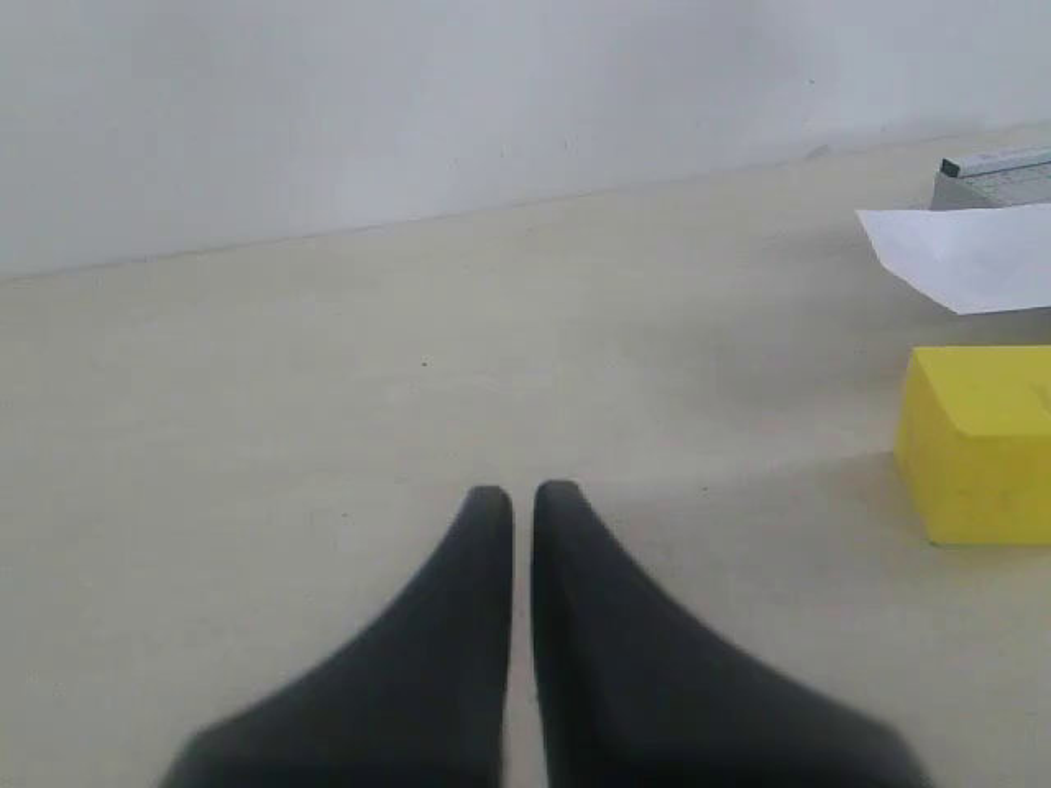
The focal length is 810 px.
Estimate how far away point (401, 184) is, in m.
0.68
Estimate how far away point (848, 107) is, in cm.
69.9
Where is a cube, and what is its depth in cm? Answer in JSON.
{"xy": [979, 440], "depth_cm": 31.2}
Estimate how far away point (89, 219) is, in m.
0.66
